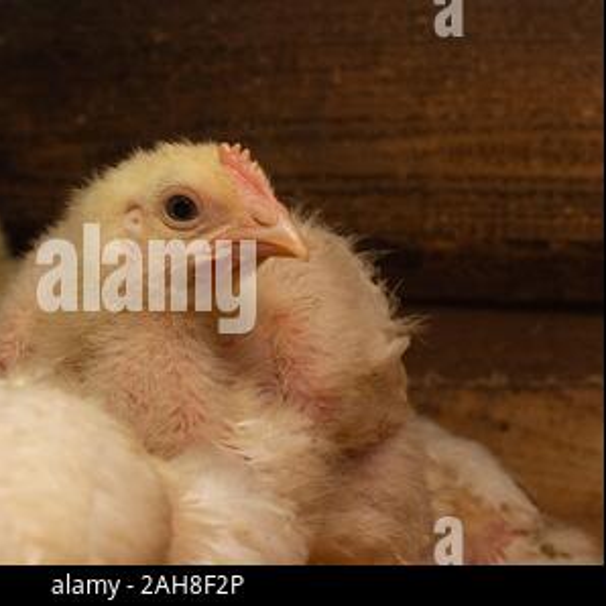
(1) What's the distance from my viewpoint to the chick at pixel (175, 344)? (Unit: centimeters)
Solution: ~46.6 centimeters
